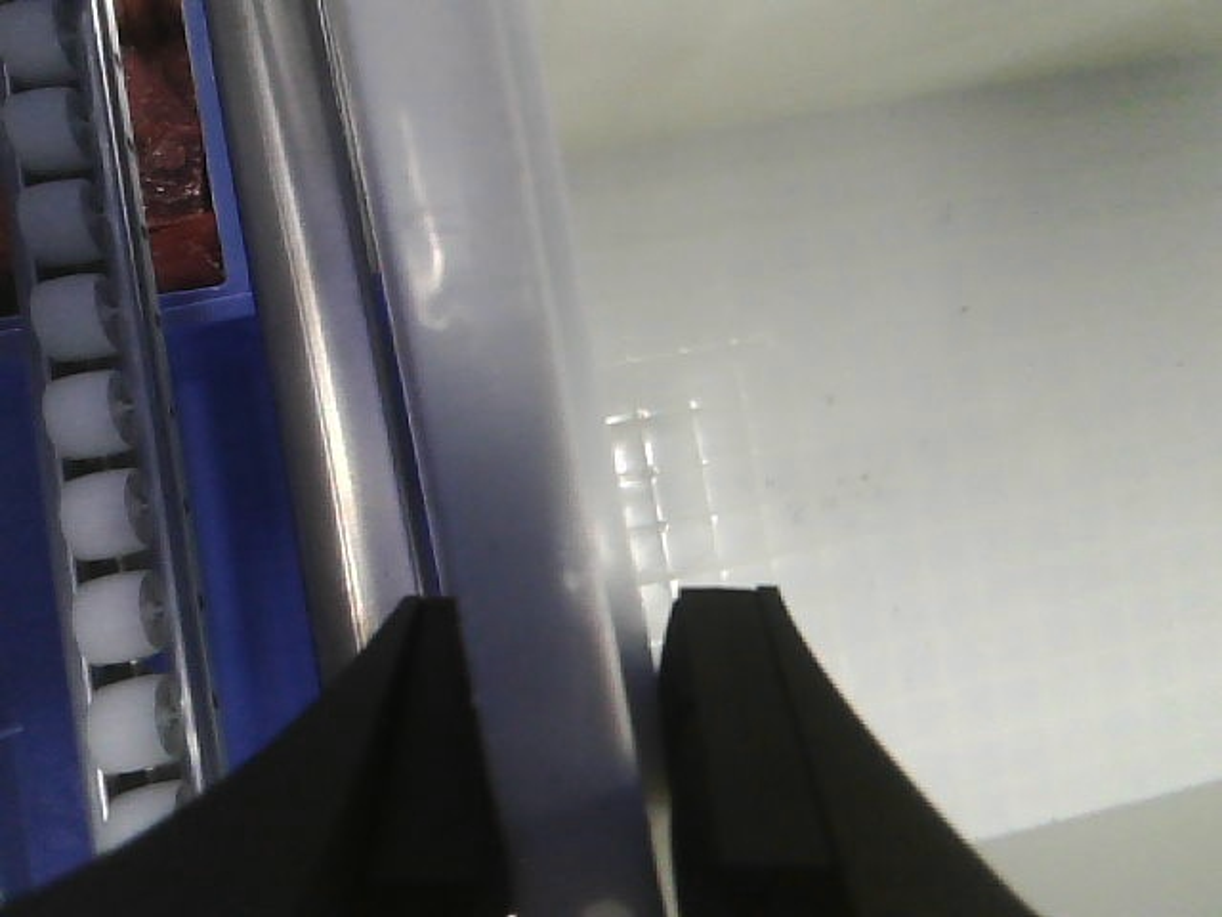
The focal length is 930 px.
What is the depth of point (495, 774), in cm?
8.5
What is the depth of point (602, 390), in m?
0.330
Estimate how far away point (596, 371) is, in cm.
33.1
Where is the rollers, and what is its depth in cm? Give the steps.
Location: (79, 411)
Endpoints: (44, 427), (150, 414)
Apparent size = √((150 − 44)² + (427 − 414)²) = 107 px
Actual size ≈ 3.7 cm
Distance = focal length × actual size ÷ apparent size = 930 × 3.7 ÷ 107 = 32.2 cm
